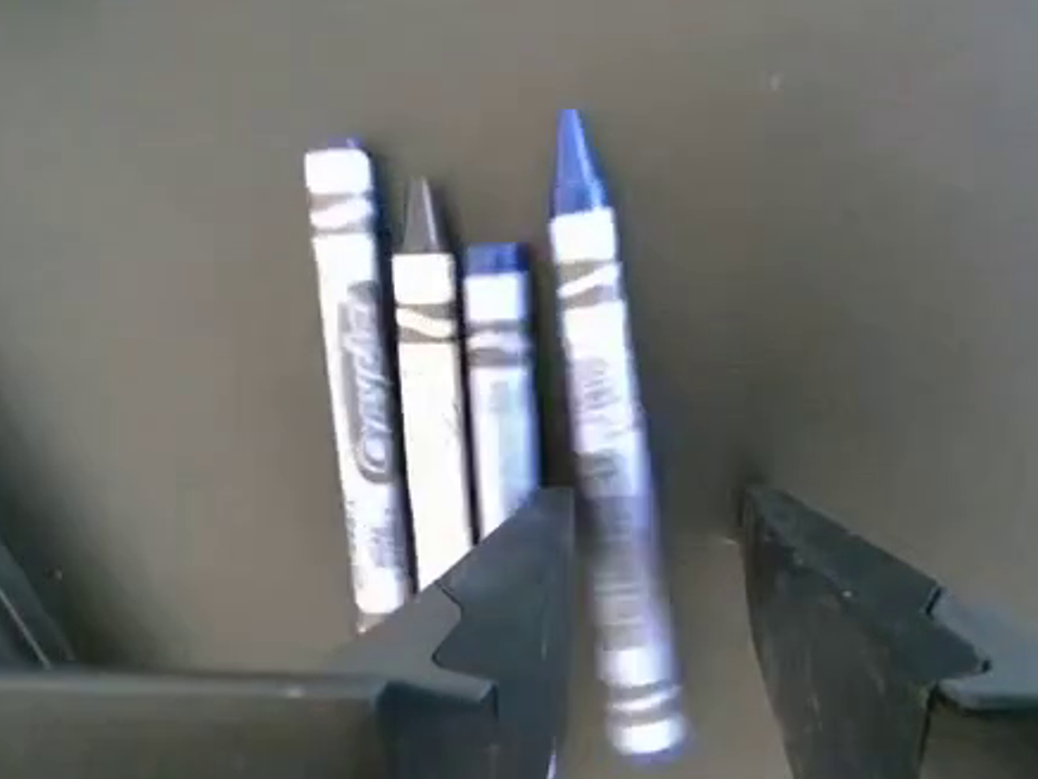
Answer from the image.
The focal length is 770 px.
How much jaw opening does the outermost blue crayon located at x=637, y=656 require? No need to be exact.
around 1 centimetre
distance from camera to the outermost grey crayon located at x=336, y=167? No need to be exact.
around 11 centimetres
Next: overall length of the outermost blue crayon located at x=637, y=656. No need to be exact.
around 10 centimetres
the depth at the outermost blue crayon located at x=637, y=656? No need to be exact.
around 11 centimetres
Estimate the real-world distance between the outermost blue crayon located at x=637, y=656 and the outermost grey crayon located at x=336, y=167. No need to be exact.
around 8 centimetres
